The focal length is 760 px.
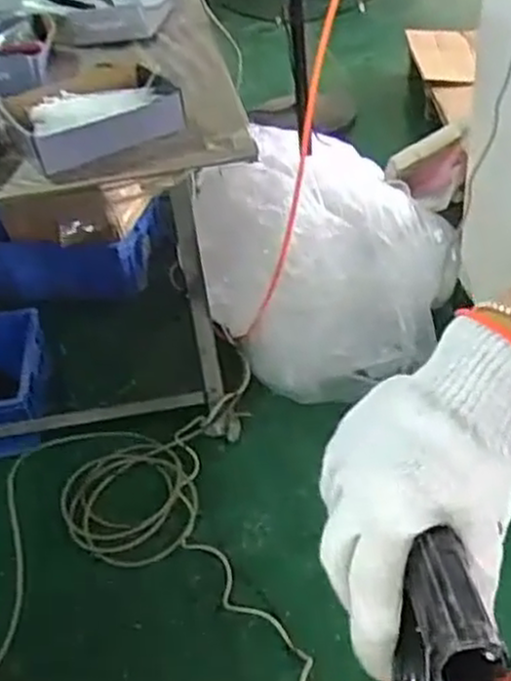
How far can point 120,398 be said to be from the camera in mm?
1928

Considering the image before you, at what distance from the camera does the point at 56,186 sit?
44.13 inches

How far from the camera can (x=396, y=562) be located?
327 mm

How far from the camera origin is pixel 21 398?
1.697m

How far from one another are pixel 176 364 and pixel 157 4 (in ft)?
3.145

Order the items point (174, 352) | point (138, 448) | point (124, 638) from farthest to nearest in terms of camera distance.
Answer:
point (174, 352)
point (138, 448)
point (124, 638)

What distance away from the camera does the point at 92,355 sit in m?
2.123

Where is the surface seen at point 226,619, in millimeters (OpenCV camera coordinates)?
(-51, 497, 1360)

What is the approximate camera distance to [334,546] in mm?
352

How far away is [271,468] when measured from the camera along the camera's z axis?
5.311 feet

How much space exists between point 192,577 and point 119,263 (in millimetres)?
959

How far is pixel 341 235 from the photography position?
1.633 m

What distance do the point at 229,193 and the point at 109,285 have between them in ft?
2.084

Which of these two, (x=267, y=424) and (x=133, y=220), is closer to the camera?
(x=267, y=424)

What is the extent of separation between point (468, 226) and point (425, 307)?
0.238 meters

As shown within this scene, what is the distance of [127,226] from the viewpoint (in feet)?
6.672

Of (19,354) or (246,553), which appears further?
(19,354)

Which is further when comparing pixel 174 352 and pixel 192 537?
pixel 174 352

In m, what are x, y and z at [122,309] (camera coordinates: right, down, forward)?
(-0.368, -0.085, 2.134)

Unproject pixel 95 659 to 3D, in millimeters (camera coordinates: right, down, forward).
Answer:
(-278, 553, 1332)

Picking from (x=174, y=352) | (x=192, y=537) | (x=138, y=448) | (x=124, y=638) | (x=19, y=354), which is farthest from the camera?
(x=174, y=352)

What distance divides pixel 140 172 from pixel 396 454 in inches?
34.76

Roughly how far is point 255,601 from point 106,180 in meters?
0.781
